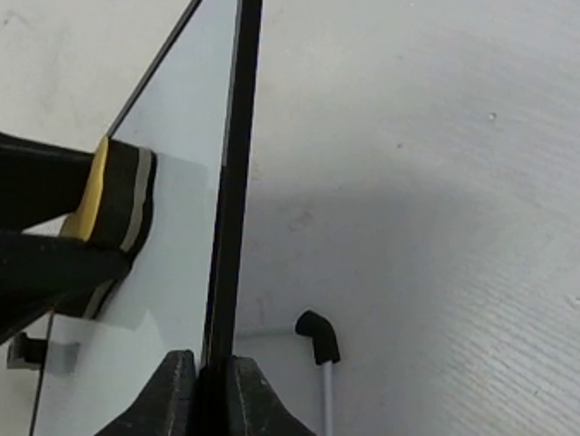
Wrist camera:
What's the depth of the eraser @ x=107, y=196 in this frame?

20.4cm

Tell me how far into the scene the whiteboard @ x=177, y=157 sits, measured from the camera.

19.5cm

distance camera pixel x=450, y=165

29.6cm

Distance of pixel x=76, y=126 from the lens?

39.4cm

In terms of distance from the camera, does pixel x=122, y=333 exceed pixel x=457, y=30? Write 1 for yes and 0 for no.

0

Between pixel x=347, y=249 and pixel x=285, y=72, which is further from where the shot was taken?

Pixel x=285, y=72

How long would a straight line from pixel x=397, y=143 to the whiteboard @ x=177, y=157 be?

13.9cm

